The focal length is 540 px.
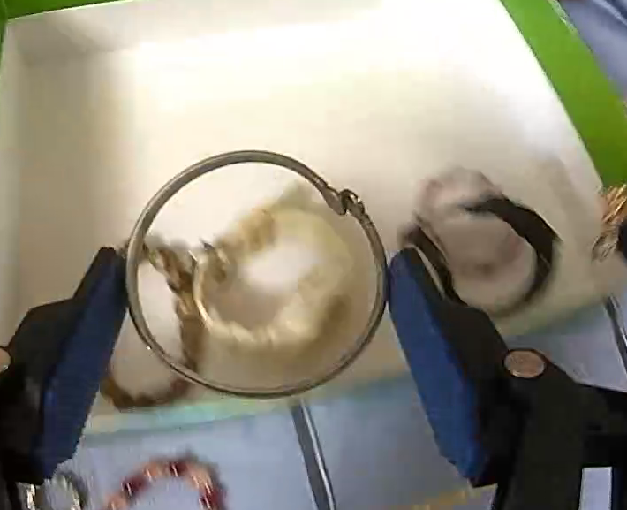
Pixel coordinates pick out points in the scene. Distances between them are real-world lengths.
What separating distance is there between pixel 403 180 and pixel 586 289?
11.4 cm

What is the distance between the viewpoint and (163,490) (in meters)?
0.201

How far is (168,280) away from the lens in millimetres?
229

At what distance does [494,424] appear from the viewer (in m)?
0.081

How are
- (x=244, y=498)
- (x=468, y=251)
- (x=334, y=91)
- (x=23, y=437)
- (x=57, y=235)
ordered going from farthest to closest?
(x=334, y=91) → (x=468, y=251) → (x=57, y=235) → (x=244, y=498) → (x=23, y=437)

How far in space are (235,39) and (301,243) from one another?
0.409 feet

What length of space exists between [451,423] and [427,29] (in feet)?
0.894

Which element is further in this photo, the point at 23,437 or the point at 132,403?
the point at 132,403

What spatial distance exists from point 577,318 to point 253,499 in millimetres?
173

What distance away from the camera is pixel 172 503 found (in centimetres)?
20.0

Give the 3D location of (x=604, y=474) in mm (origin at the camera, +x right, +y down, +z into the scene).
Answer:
(140, 115, 223)

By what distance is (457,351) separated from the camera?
0.095 m

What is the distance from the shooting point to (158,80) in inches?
10.57

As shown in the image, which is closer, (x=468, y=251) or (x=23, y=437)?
(x=23, y=437)

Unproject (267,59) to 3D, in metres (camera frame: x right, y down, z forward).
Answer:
(-0.025, -0.106, 0.282)

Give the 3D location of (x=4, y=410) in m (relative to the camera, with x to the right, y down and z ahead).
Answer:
(-0.044, 0.026, 0.070)

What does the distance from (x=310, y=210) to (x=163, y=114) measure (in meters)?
0.095

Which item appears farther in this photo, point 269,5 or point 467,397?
point 269,5

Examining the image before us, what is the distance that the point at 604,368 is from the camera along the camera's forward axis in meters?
0.245

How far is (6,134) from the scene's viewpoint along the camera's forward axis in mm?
220

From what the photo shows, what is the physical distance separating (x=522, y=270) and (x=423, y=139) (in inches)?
3.40

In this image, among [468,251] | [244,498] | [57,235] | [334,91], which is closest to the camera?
[244,498]

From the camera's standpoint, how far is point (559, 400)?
79 millimetres
